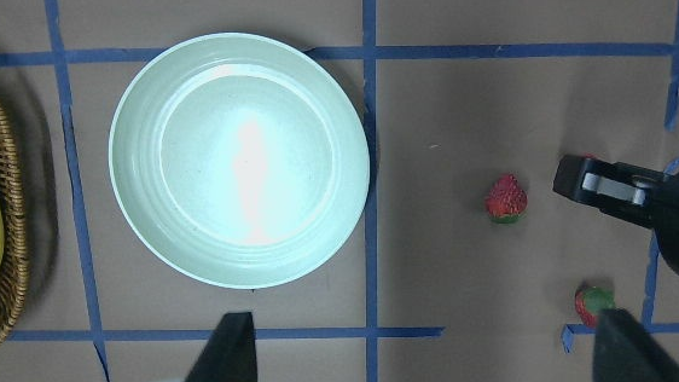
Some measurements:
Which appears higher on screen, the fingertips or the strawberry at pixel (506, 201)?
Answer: the strawberry at pixel (506, 201)
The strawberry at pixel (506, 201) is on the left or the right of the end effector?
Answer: right
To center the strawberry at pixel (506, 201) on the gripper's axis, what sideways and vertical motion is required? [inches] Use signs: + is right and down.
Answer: 3.1, 1.1
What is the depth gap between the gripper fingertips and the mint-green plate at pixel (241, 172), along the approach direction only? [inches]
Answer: 11.5
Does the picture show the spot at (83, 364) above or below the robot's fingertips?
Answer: below
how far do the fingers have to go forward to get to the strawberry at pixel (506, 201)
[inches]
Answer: 11.0
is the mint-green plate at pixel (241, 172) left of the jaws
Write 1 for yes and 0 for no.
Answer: 1
